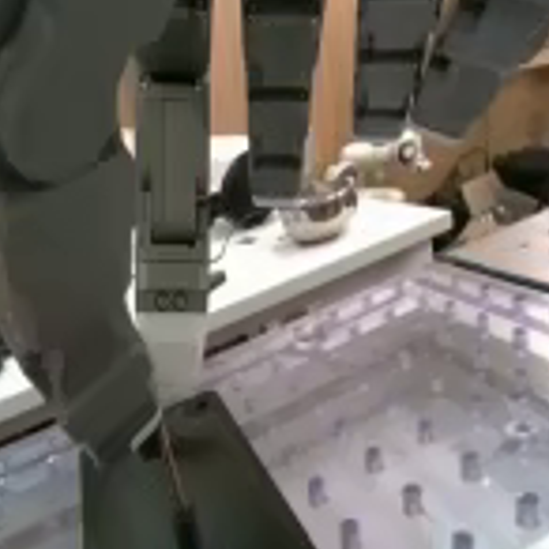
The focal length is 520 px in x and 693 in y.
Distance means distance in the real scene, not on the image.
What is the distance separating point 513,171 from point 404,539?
8.228ft

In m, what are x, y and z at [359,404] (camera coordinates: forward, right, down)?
(0.236, 0.039, 0.045)

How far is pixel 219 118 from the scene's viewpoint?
8.265 feet

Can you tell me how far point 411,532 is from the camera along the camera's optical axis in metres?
0.163

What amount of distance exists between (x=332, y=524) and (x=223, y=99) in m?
2.458

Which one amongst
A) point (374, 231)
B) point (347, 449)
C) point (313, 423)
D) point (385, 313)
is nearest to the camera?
point (347, 449)

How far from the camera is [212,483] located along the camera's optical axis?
193 millimetres

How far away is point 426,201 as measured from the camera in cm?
310.3

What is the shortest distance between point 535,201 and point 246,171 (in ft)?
6.014

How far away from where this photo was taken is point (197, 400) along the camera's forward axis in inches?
10.04

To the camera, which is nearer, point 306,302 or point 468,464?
point 468,464

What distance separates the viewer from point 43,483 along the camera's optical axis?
0.792 ft

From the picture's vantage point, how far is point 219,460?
20.6cm

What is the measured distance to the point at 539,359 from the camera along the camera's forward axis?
233 millimetres

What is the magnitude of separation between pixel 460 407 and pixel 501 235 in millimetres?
203

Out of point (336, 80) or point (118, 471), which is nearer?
point (118, 471)

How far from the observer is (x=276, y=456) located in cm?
21.6

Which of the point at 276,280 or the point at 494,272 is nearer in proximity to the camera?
the point at 494,272

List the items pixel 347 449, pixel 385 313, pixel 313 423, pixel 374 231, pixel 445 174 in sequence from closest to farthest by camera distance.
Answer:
pixel 347 449 < pixel 313 423 < pixel 385 313 < pixel 374 231 < pixel 445 174

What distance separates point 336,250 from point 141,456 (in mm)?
509

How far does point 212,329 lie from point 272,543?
1.507 ft

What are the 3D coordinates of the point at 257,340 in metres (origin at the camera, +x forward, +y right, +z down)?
(0.325, -0.011, 0.032)

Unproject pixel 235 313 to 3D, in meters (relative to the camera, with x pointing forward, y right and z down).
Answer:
(0.620, -0.048, 0.036)
